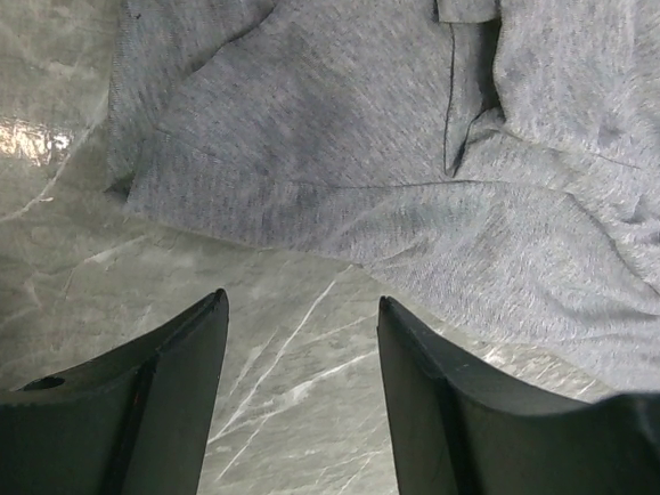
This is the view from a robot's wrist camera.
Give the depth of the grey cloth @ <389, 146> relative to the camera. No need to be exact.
About 18 centimeters
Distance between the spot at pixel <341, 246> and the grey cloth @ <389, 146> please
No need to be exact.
About 4 centimeters
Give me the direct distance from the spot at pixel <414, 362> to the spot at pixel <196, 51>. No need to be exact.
About 12 centimeters
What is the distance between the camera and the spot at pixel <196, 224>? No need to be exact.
About 16 centimeters
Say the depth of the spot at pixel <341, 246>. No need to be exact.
About 18 centimeters
